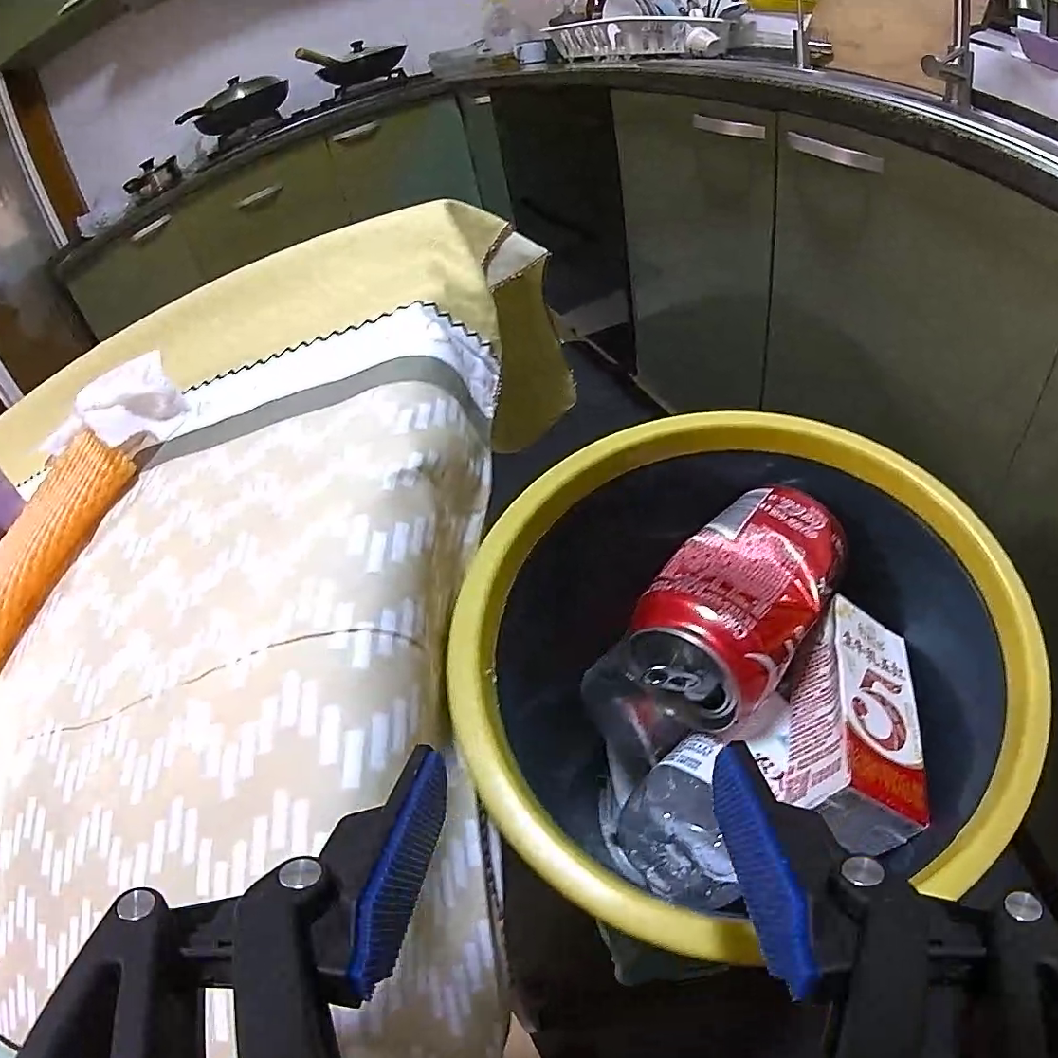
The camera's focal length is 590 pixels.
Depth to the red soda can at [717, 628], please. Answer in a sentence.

The depth is 21.5 centimetres.

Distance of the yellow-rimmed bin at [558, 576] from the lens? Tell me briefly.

Roughly 25.6 centimetres.

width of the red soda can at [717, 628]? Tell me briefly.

Around 6.4 centimetres across.

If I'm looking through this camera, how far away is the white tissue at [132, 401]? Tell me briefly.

Maybe 23.2 centimetres.

